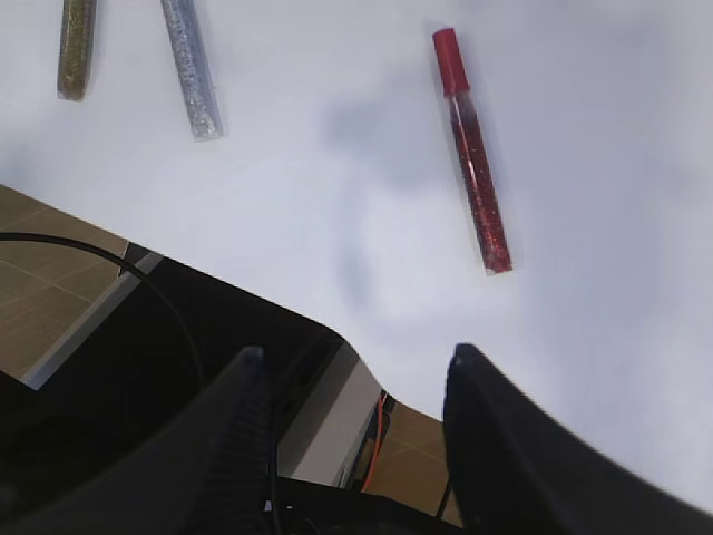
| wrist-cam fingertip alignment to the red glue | right by 66 millimeters and up by 0 millimeters |
